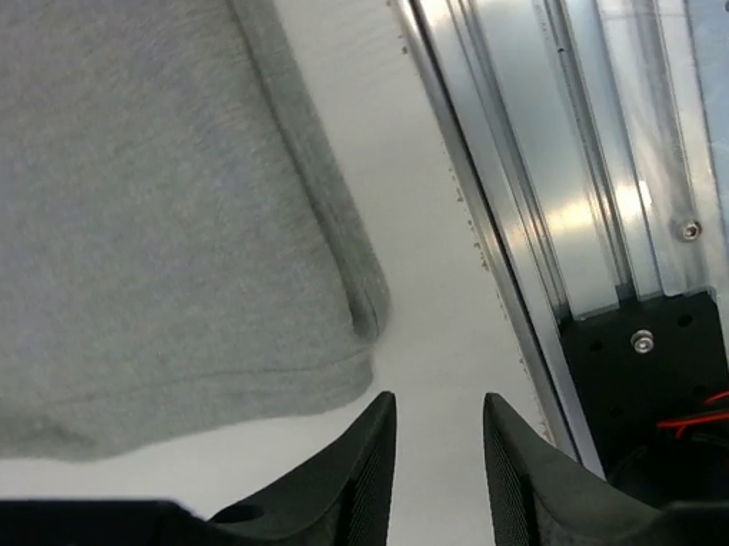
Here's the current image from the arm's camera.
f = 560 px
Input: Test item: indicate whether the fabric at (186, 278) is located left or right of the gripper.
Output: Left, judging by the image.
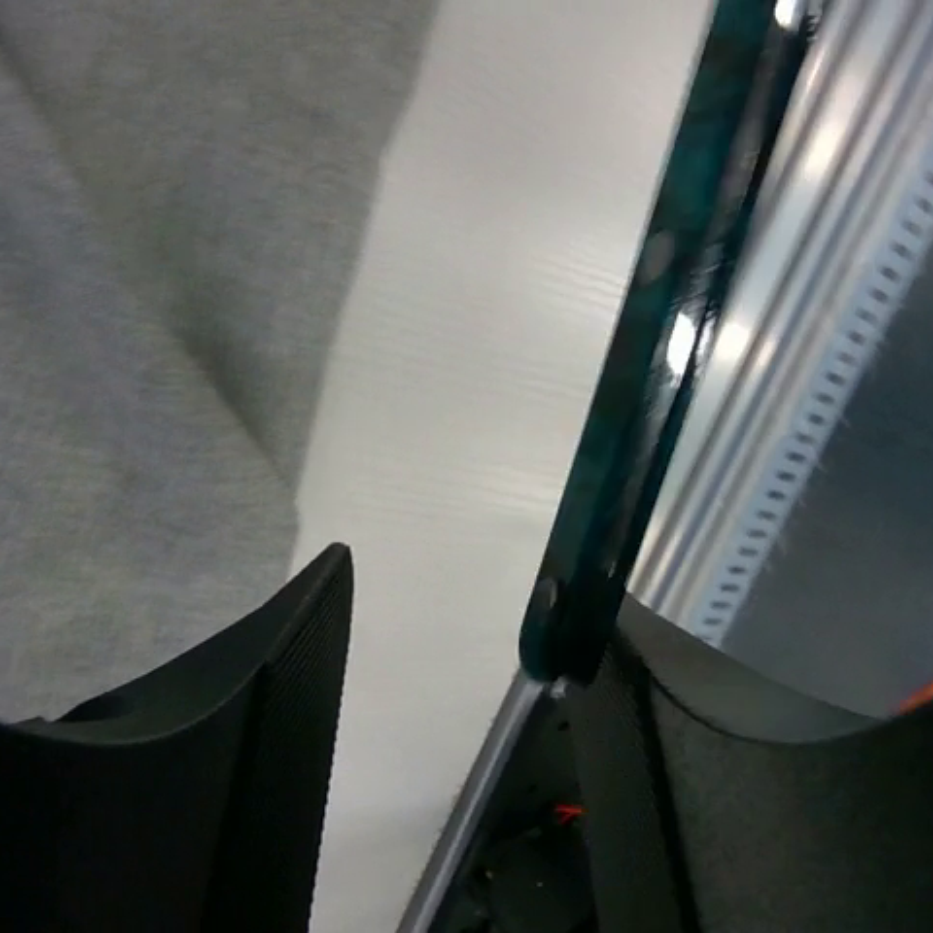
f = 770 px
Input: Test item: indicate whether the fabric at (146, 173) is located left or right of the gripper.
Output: Left, judging by the image.
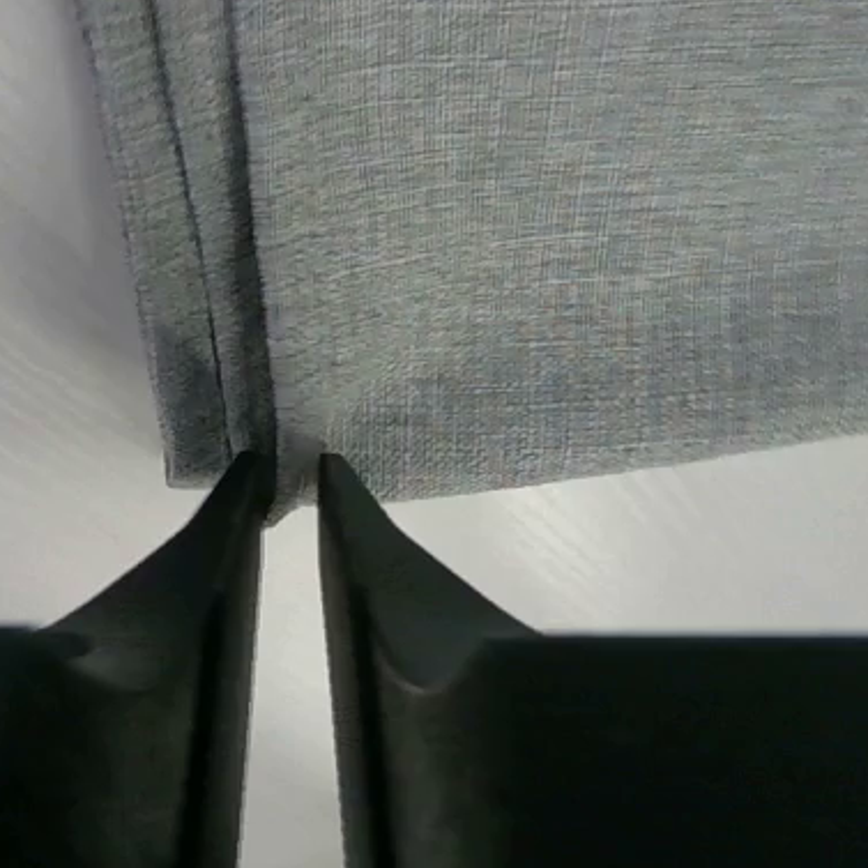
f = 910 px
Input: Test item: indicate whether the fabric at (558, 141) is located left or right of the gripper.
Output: Right, judging by the image.
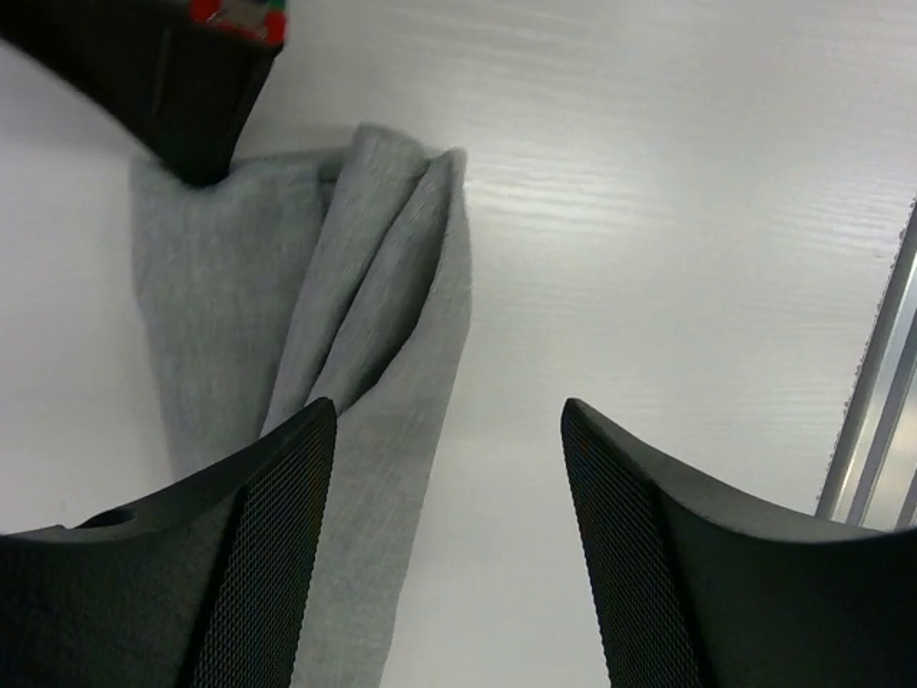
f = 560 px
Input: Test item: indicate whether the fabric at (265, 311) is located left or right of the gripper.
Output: Left, judging by the image.
